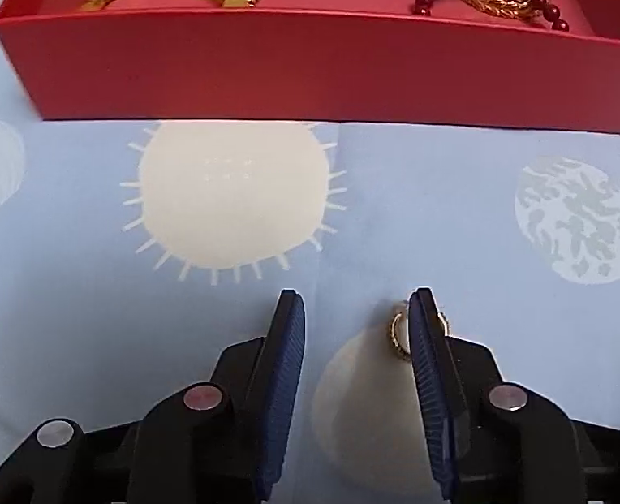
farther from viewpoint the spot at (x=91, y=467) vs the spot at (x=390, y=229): the spot at (x=390, y=229)
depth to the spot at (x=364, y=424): 0.13 meters
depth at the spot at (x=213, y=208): 0.15 meters
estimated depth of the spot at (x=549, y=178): 0.16 meters
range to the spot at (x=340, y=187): 0.15 meters
